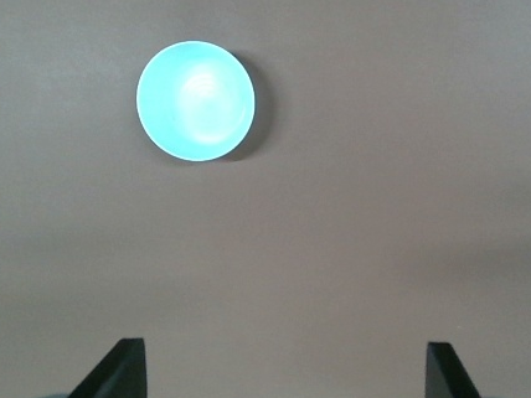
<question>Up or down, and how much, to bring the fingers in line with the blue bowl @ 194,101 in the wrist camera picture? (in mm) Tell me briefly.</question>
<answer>Roughly 101 mm up.</answer>
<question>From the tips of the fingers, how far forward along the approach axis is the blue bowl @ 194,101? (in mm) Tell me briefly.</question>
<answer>368 mm ahead.</answer>
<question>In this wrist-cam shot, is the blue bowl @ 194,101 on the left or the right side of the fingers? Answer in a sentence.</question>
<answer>For the blue bowl @ 194,101, it's left.</answer>
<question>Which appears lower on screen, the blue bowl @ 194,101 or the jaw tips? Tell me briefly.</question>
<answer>The jaw tips are lower in the image.</answer>
